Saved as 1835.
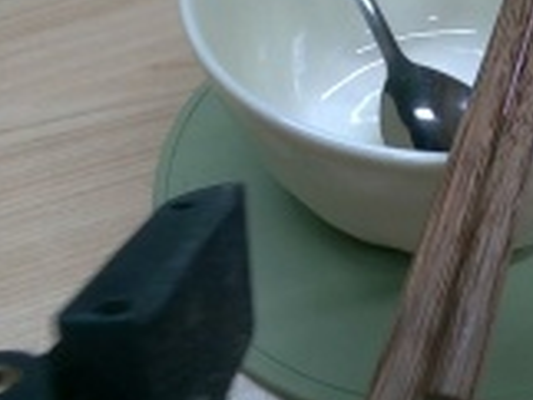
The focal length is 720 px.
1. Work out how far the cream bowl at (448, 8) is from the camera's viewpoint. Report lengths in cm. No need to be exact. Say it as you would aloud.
Twenty-one centimetres
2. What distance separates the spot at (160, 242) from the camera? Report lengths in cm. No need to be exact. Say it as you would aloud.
Nine centimetres
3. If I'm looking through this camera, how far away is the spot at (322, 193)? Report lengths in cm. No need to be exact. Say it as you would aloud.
Fifteen centimetres
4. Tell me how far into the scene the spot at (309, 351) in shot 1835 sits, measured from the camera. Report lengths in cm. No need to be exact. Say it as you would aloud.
Eighteen centimetres
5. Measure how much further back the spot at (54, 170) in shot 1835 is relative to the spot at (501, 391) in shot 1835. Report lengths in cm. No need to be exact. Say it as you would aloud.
Seven centimetres
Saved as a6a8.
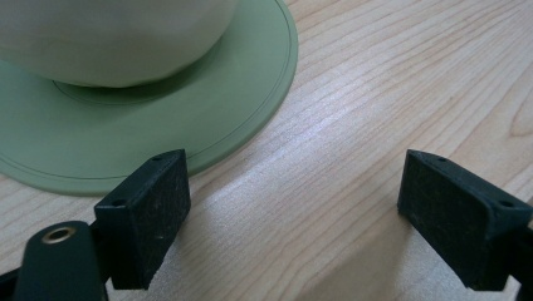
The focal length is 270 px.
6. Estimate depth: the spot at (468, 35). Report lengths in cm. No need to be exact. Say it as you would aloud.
Fourteen centimetres
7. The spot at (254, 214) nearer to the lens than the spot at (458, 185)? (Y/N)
N
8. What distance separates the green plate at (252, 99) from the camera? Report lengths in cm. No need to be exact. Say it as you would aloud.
Twelve centimetres
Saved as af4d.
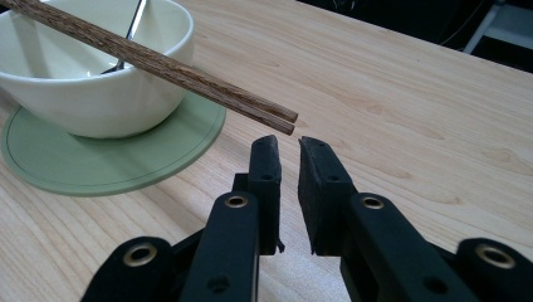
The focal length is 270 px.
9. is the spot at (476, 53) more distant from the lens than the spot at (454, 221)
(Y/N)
Y
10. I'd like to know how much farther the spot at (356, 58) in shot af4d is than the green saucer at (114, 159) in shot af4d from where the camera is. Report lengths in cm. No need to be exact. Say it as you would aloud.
Twelve centimetres
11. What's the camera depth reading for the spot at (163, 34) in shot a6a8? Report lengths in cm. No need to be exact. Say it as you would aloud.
Eight centimetres
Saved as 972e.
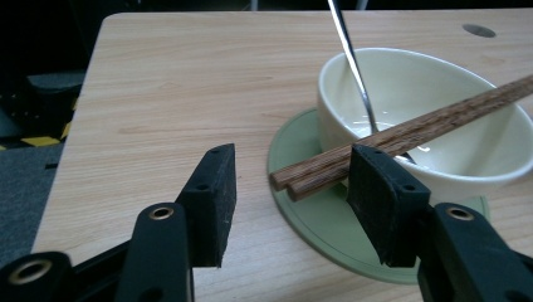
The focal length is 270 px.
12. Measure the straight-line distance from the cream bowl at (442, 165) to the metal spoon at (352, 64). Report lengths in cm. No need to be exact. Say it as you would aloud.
Ten centimetres
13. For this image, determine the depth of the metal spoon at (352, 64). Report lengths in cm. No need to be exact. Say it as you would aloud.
Nineteen centimetres
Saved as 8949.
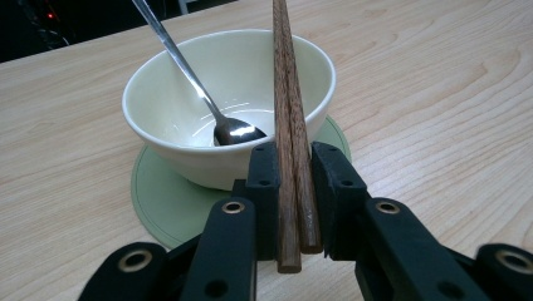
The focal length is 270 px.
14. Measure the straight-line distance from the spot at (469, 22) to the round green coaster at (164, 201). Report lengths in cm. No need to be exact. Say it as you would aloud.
Forty centimetres
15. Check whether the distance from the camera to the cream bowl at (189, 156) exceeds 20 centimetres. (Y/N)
N
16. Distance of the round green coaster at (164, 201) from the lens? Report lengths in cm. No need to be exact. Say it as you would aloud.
Eighteen centimetres
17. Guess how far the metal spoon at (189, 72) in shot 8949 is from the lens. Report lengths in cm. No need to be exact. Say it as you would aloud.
Eighteen centimetres
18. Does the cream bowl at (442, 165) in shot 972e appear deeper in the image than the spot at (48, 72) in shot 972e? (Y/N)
N
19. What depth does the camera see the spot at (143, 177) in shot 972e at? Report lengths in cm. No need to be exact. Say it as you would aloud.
Nineteen centimetres
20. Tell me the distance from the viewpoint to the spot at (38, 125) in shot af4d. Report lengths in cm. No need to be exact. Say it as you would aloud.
Twenty centimetres
